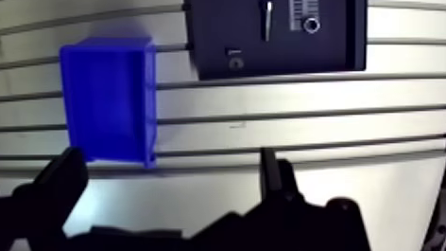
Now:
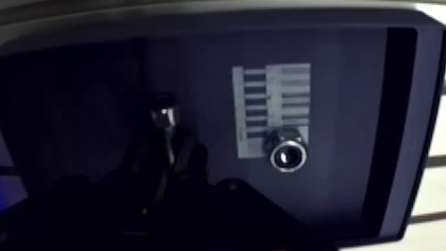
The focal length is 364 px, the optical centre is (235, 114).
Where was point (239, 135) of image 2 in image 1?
[291, 19]
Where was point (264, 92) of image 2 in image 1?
[301, 0]
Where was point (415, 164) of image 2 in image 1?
[362, 31]
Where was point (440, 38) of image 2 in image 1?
out of view
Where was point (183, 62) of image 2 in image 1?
out of view
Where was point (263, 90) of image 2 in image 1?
[300, 0]
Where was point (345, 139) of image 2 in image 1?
[333, 23]
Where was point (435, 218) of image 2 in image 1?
[386, 78]
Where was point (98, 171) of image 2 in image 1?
[225, 40]
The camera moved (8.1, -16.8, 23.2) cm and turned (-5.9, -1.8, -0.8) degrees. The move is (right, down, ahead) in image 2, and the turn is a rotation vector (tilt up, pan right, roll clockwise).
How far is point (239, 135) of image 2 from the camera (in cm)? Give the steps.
In image 1: (291, 19)
Lens distortion: small
Without the rotation = (291, 19) rotated by (5.9, 1.8, 0.8) degrees = (306, -22)
Shift in y = -22 - 135 = -157 px
Pixels from centre = -22 - 114 = -136 px
Depth = (focal length * move down - pixels from centre * move ahead) / shift = (364 * (-16.8) - (-136) * 23.2) / (-157) = (-6115.2 - (-3155.2)) / (-157) = -2960 / (-157) = 18.9 cm
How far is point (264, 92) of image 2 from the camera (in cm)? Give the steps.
In image 1: (301, 0)
Lens distortion: too large to triangulate
Depth: about 16.8 cm
